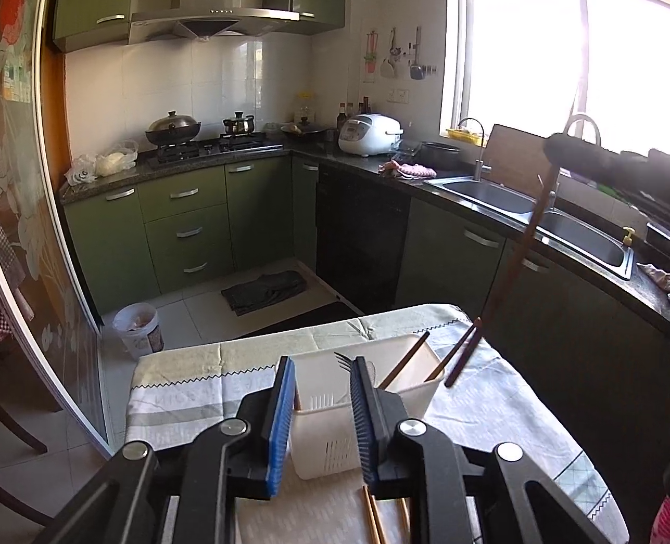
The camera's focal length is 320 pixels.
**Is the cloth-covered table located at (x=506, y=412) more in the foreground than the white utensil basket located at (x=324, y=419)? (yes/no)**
no

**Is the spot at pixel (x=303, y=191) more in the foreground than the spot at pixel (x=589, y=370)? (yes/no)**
no

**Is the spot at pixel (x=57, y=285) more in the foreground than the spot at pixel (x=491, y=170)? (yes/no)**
yes

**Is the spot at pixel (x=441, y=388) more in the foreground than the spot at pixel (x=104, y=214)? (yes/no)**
yes

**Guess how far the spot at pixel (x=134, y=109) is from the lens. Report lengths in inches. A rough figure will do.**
Roughly 59 inches.

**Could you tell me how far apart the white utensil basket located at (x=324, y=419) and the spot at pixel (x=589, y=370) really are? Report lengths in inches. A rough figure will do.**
Roughly 35 inches in a straight line.

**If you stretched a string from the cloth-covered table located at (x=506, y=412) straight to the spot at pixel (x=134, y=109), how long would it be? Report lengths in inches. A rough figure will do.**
approx 87 inches

